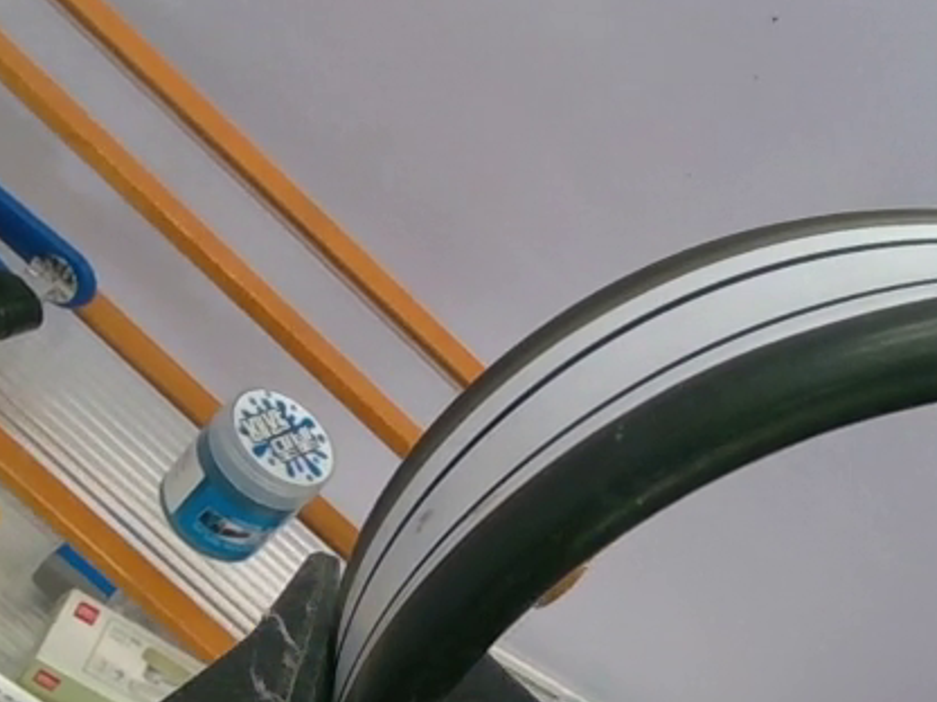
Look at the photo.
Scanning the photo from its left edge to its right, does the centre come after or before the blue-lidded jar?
After.
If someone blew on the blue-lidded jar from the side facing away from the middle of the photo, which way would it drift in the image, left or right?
Right.
